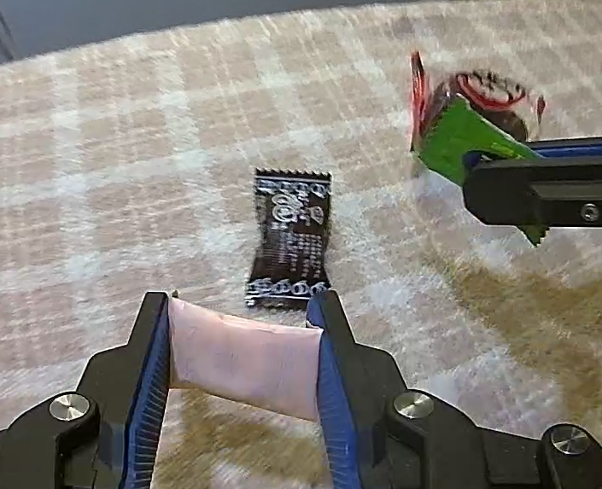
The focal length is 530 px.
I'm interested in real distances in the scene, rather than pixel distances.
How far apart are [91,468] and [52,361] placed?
89mm

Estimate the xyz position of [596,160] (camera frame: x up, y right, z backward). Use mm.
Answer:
(19, 78, -121)

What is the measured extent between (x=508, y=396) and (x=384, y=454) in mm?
104

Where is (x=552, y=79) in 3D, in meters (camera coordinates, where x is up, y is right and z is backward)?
(0.089, 0.148, -0.268)

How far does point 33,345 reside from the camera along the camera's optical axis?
0.149 m

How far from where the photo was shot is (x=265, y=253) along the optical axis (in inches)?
6.76

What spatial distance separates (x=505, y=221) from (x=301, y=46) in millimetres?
153

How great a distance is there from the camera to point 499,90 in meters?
0.196

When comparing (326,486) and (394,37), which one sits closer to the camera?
(326,486)

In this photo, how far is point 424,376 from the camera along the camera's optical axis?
0.164 meters

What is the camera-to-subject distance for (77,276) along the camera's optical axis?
16.4cm

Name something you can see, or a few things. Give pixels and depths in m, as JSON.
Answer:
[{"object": "pink-and-cream checked tablecloth", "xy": [97, 134], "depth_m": 0.200}, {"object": "soft pale-pink pillow-shaped snack packet", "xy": [242, 360], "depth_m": 0.106}, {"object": "black printed flat wrapper", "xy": [289, 241], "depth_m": 0.173}]

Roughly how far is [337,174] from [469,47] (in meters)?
0.133

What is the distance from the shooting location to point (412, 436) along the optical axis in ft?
0.258

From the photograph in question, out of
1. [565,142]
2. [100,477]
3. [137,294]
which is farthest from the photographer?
[137,294]

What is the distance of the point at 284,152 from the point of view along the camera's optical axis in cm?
20.9

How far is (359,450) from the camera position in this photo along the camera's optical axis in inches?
3.10

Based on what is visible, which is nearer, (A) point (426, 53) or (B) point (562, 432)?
(B) point (562, 432)
